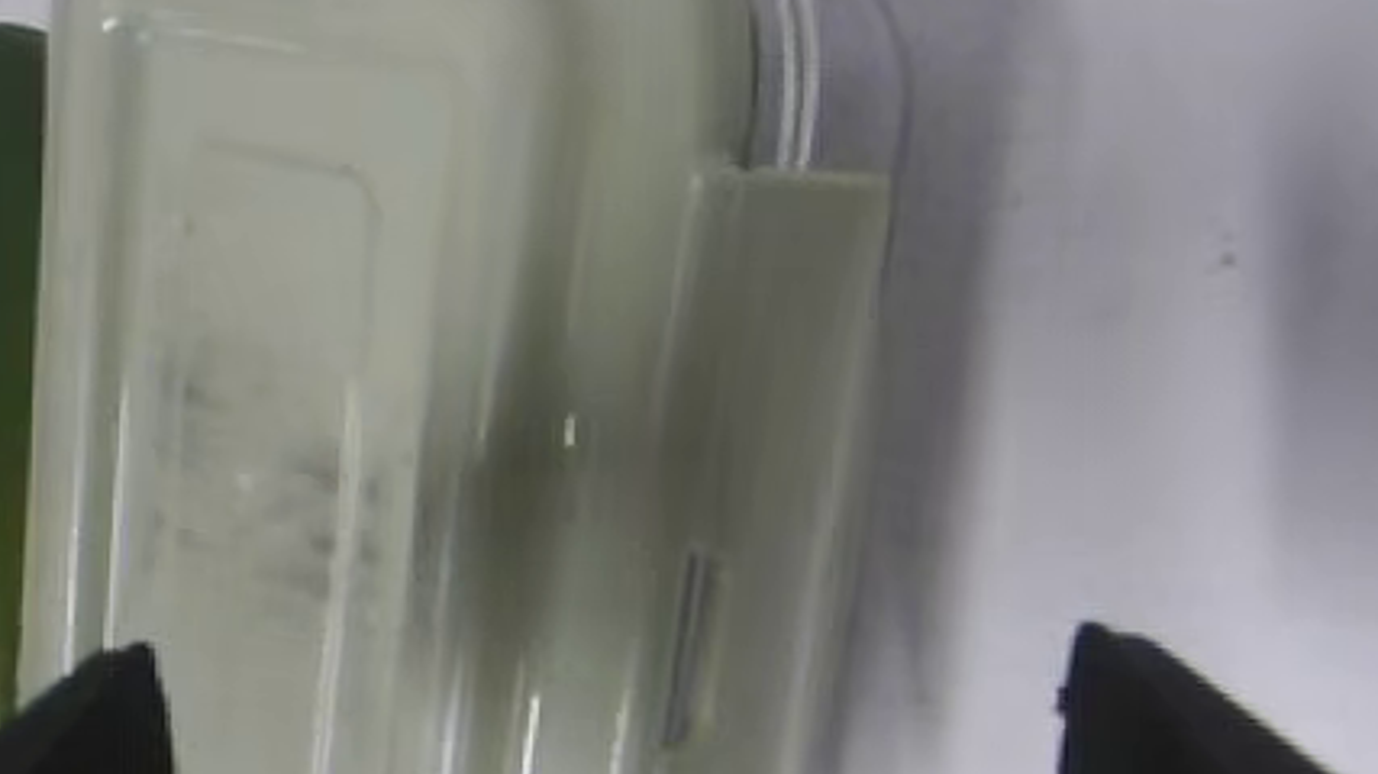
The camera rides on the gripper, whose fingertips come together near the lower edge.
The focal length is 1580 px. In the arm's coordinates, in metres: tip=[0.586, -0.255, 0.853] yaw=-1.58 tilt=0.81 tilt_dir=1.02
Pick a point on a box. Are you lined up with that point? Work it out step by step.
Box: at (443, 507)
Where the gripper would land if lowered vertically: (809, 684)
Gap right in the picture ≈ -0.024 m
Gap up in the picture ≈ 0.017 m
Picture right, in the arm's axes = (cos(yaw), sin(yaw)) = (cos(-1.58), sin(-1.58)) = (-0.009, -1.000)
Picture up, in the arm's axes = (-sin(yaw), cos(yaw)) = (1.000, -0.009)
Move = gap right · picture right + gap up · picture up = -0.024 · (-0.009, -1.000) + 0.017 · (1.000, -0.009) = (0.017, 0.024) m
New position = tip + move = (0.586, -0.255) + (0.017, 0.024) = (0.603, -0.231) m
Distance to move = √(0.017² + 0.024²) = 0.029 m
Lined up (within 0.02 m)? 0.029 ≥ 0.02, so no
